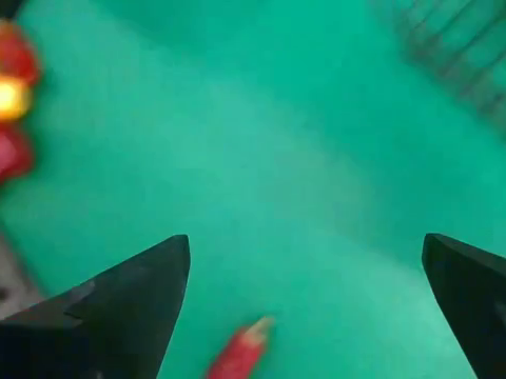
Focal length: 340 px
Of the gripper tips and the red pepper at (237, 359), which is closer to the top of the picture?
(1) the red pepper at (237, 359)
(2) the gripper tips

2

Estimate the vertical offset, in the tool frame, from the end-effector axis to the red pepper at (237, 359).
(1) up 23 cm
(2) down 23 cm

2

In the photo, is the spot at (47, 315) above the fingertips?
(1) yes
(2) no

2

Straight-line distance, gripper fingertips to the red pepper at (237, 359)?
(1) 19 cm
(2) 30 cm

2

